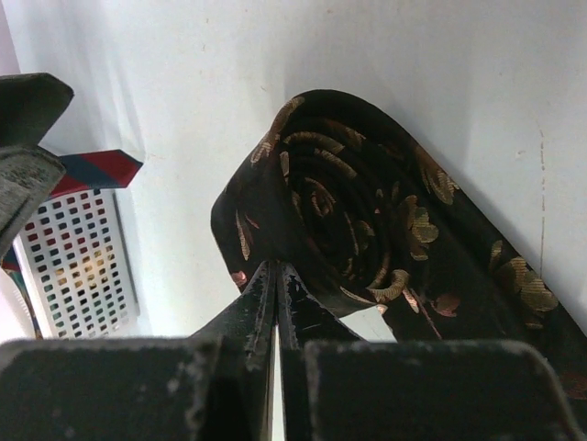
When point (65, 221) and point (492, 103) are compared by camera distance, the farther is point (65, 221).
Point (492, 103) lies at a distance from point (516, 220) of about 0.042 m.
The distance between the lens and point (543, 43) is 0.121 m.
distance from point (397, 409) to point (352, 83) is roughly 0.160 m
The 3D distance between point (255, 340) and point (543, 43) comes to 0.121 m.
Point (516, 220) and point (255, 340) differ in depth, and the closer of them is point (255, 340).
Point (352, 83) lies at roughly 0.171 m from the camera.
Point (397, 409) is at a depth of 0.031 m.
